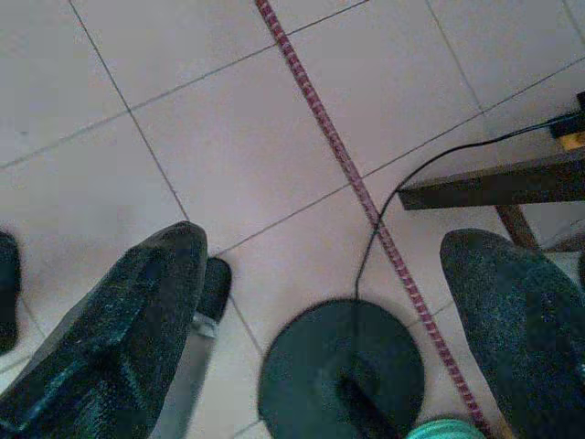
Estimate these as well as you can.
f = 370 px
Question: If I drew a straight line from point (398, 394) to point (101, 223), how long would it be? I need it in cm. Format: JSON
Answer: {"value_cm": 60.9}

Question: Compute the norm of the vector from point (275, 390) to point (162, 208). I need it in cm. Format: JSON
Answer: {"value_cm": 37.6}

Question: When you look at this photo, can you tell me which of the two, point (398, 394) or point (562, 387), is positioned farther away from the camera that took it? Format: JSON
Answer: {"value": "point (398, 394)"}

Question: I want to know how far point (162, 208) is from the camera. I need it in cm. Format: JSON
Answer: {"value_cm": 64.2}

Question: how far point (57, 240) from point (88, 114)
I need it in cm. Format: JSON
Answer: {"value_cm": 21.8}

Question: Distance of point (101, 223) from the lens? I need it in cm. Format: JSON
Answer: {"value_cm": 62.5}

